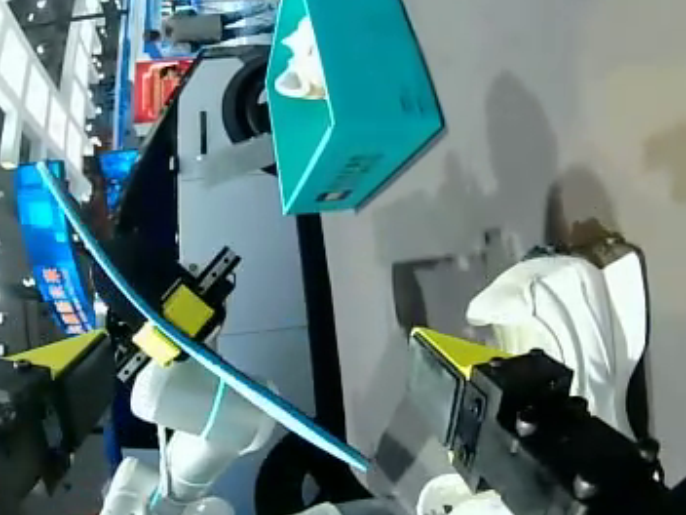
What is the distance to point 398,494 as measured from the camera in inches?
27.05

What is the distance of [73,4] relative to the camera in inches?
202.93

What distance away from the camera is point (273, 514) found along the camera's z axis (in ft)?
7.777

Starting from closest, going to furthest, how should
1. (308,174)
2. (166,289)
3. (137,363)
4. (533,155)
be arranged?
(137,363)
(166,289)
(533,155)
(308,174)

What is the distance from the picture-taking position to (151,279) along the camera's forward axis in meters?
0.304

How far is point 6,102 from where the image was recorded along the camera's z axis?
4386mm

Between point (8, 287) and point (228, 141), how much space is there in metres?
4.824

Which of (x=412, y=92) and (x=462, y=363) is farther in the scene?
(x=412, y=92)

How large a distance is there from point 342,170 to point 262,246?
2233mm

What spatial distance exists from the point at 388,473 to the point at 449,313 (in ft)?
1.356

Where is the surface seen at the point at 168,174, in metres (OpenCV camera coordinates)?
(-1.200, -0.560, 2.636)

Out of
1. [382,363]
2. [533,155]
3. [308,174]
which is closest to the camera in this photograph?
[533,155]

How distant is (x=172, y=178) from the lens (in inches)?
104.33

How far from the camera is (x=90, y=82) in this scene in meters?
5.557

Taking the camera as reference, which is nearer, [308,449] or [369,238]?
[369,238]

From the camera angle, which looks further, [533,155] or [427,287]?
[427,287]

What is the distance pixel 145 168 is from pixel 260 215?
2.865 ft

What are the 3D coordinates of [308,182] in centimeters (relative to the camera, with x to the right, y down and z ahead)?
(-4.9, -10.8, 58.7)

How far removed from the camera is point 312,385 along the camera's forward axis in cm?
267.0

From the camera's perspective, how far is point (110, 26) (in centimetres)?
557.4

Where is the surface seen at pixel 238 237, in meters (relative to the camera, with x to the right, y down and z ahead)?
(-0.688, -0.132, 2.681)

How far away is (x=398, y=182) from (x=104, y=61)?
23.646 ft

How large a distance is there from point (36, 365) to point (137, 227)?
2.814m
